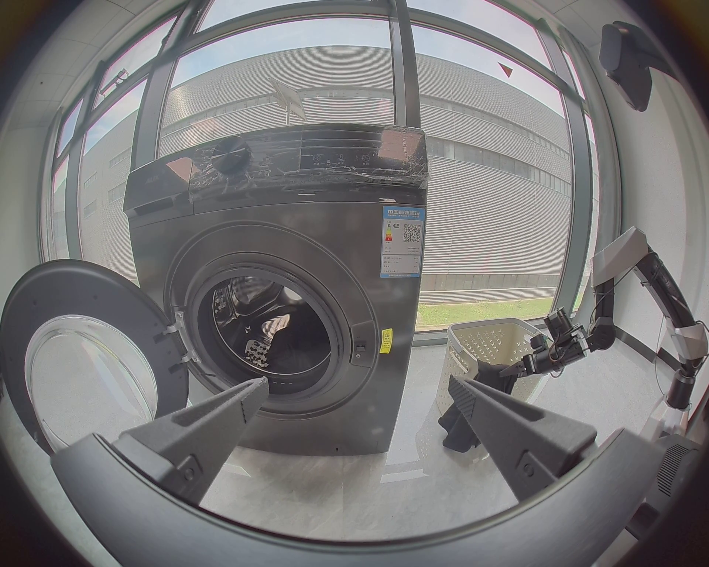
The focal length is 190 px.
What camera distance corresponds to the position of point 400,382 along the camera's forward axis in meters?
0.382

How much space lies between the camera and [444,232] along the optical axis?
2.992ft

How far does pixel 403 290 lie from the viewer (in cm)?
31.3

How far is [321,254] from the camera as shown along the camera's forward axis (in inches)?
11.41

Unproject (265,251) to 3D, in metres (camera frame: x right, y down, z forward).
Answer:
(-0.140, -0.051, 0.288)

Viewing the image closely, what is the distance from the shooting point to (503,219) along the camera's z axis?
0.903 meters

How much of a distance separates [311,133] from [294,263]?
20.2cm

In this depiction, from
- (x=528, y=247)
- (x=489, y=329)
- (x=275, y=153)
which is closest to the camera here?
(x=275, y=153)

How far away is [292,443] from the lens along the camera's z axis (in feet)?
1.472

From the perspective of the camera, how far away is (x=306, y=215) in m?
0.268

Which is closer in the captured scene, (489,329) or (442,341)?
(489,329)

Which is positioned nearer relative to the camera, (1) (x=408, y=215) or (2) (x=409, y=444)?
(1) (x=408, y=215)

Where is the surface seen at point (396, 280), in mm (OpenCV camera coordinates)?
(69, -4, 307)

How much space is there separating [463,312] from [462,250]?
39.1 cm

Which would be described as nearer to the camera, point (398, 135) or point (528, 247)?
point (398, 135)

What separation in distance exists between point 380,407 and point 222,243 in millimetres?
475

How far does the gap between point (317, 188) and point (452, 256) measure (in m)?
0.912

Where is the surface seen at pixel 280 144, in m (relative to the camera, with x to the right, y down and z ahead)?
(-0.107, -0.203, 0.231)

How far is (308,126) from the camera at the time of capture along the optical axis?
23.0cm

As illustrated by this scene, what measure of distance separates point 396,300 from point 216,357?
0.418 m

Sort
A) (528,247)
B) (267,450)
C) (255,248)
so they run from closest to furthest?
(255,248), (267,450), (528,247)

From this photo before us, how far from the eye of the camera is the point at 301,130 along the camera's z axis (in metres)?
0.231

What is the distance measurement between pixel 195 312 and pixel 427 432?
0.800 metres
